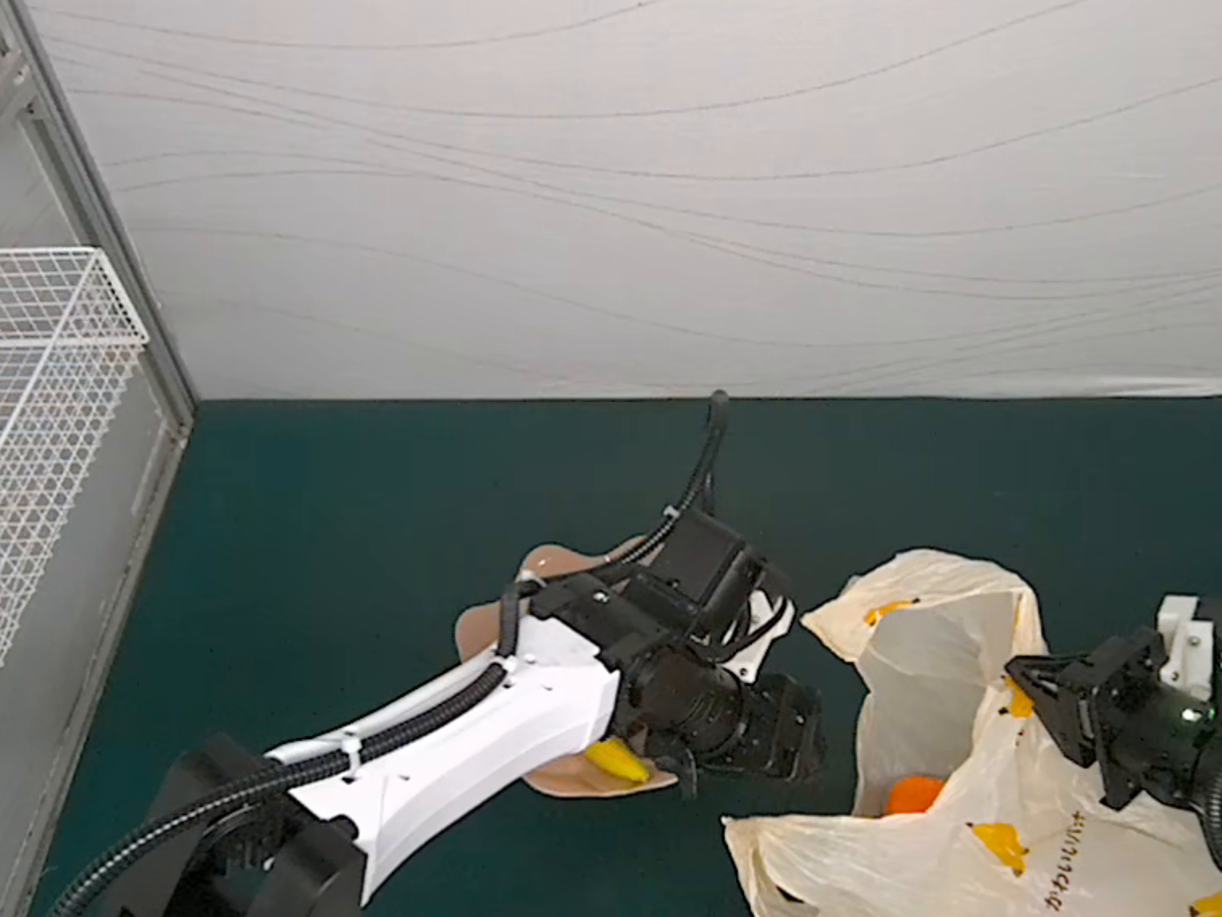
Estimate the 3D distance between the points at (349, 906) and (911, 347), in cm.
89.2
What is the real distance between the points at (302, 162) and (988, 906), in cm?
83.5
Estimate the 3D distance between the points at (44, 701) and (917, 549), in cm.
79.1
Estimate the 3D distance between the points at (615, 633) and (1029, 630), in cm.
31.4
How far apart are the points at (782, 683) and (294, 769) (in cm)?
35.8
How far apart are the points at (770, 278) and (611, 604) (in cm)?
61.1
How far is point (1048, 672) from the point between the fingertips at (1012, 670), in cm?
2.8
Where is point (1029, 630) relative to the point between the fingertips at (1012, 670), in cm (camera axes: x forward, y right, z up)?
0.3, 1.2, 2.7
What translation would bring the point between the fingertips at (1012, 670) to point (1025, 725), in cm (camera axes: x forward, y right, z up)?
-3.8, -0.2, -3.0
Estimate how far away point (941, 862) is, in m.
0.718
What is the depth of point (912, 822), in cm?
72.2
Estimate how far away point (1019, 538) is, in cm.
117.1
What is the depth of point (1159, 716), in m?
0.679
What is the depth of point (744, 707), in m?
0.763
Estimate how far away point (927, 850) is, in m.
0.717
